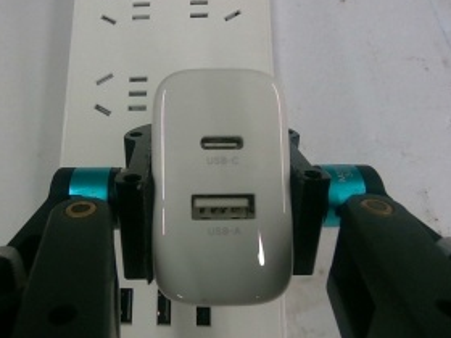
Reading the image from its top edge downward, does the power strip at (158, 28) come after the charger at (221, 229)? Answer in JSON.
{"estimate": "no"}
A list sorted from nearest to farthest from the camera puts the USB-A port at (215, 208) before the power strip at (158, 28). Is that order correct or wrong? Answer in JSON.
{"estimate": "correct"}
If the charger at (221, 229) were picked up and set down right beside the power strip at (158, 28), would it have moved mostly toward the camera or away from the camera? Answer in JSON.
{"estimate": "away from the camera"}
